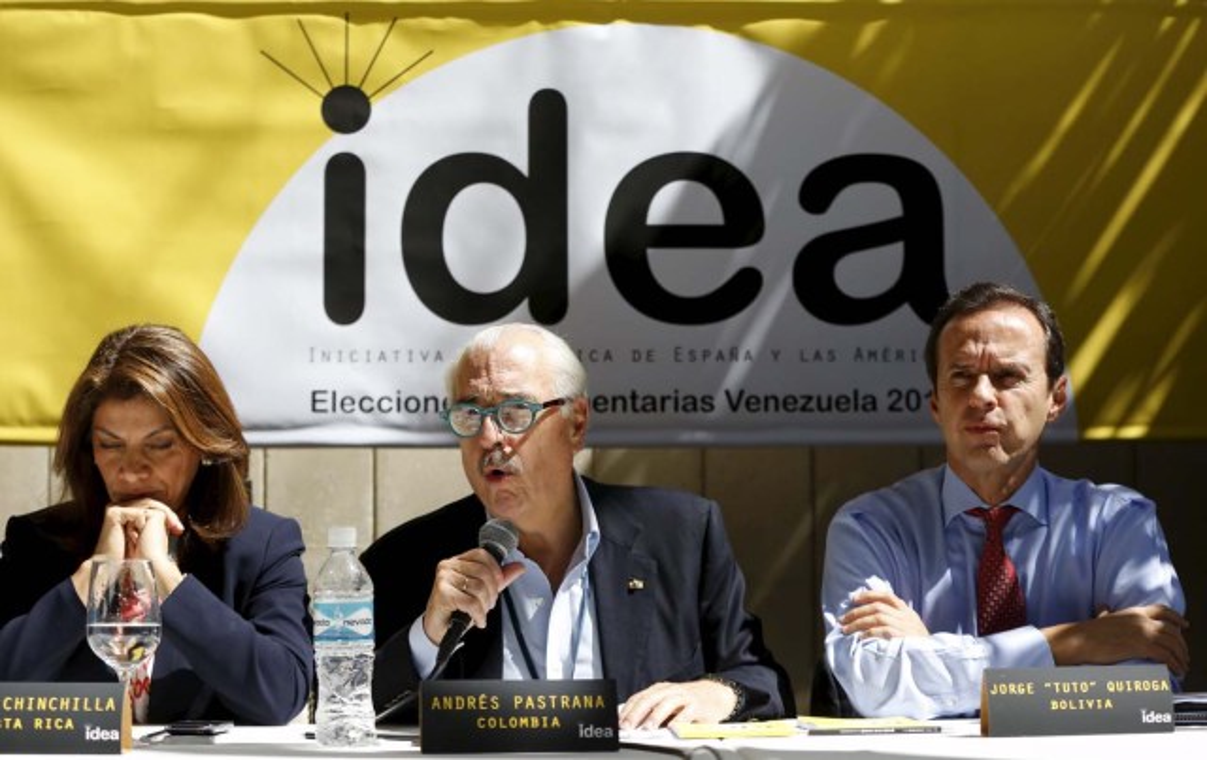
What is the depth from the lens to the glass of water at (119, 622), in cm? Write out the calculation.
Opposite edges: (128, 558), (128, 687)
Physical size parallel to the image plane ≈ 18.1 cm
Size in the image = 687 − 558 = 129 px
Focal length ≈ 1860 px
Distance = focal length × physical size / size in the image = 1860 × 18.1 / 129 = 261.0 cm
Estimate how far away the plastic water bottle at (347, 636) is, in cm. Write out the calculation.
Opposite edges: (340, 527), (347, 747)
Physical size parallel to the image plane ≈ 31.8 cm
Size in the image = √((347 − 340)² + (747 − 527)²) = 220 px
Distance = focal length × physical size / size in the image = 1860 × 31.8 / 220 = 268.9 cm
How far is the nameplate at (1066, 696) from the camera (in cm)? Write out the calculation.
Opposite edges: (980, 704), (1173, 699)
Physical size parallel to the image plane ≈ 26.5 cm
Size in the image = √((1173 − 980)² + (704 − 699)²) = 193 px
Distance = focal length × physical size / size in the image = 1860 × 26.5 / 193 = 255.4 cm
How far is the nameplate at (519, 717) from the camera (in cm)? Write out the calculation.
Opposite edges: (418, 717), (618, 715)
Physical size parallel to the image plane ≈ 25.7 cm
Size in the image = √((618 − 418)² + (717 − 715)²) = 200 px
Distance = focal length × physical size / size in the image = 1860 × 25.7 / 200 = 239.0 cm
